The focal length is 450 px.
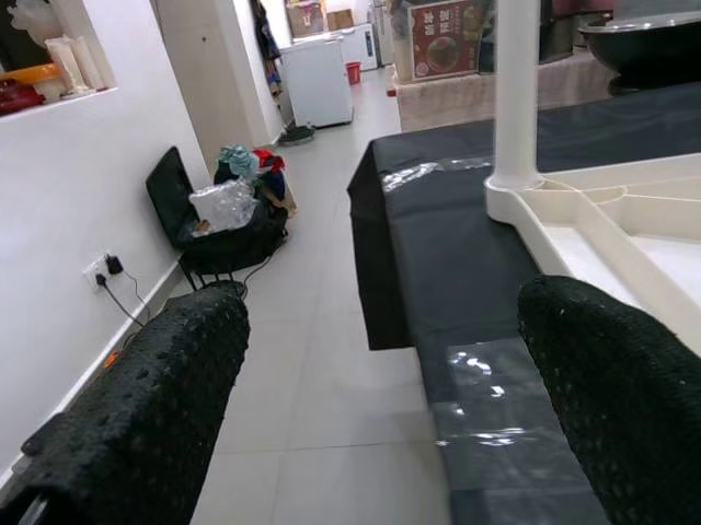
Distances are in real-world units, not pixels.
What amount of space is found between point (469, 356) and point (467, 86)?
107.4 centimetres

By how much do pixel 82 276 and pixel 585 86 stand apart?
1.542 m

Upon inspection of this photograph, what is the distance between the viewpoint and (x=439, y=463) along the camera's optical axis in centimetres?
23.1

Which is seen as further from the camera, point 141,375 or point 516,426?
point 516,426

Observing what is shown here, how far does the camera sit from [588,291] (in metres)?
0.085

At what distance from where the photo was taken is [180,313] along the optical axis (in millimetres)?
82

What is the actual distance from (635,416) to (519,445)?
179mm

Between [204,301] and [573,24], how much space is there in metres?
1.406

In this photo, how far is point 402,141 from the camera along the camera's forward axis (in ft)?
2.381

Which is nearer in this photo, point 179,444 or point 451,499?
point 179,444

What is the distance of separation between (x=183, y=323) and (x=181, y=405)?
0.015 metres

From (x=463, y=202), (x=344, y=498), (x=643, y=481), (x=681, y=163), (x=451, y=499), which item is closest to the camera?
(x=643, y=481)

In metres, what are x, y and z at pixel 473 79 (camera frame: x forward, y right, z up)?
(1.178, 0.322, 0.490)

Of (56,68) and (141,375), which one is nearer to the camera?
(141,375)

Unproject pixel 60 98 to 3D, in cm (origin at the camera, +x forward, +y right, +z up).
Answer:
(143.4, -94.7, 53.4)

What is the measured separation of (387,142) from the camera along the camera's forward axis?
2.414 feet

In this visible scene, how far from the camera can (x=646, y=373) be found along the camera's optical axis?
0.064 metres

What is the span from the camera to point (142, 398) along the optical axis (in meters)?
0.061

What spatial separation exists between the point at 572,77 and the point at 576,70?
1.7cm

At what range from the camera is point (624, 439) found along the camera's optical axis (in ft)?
0.220

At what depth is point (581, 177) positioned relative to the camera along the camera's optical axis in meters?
0.391

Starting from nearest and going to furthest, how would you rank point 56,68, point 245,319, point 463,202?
point 245,319, point 463,202, point 56,68

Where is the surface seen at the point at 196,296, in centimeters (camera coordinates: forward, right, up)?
(9.1, -3.2, -0.7)
